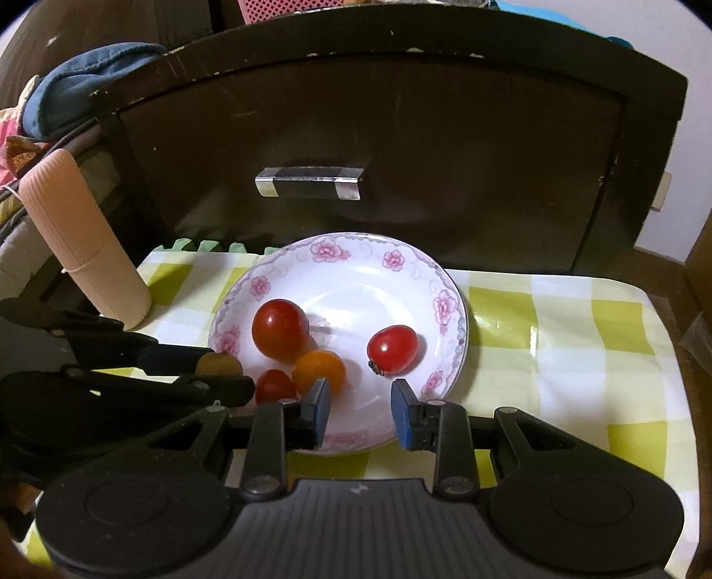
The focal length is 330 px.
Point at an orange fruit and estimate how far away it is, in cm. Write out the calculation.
Pixel: (315, 364)
Edges: (292, 373), (345, 372)
Size in the image = √((345 − 292)² + (373 − 372)²) = 53 px
Physical size ≈ 3.5 cm
Depth = focal length × physical size ÷ size in the image = 330 × 3.5 ÷ 53 = 21.8 cm
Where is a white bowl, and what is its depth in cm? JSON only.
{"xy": [354, 284], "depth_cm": 28.0}
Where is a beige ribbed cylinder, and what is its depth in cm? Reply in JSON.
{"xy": [95, 270], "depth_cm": 22.2}
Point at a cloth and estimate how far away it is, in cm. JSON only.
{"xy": [579, 352], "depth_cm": 21.3}
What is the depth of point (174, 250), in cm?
36.0
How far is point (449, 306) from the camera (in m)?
0.232
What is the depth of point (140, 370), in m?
0.253
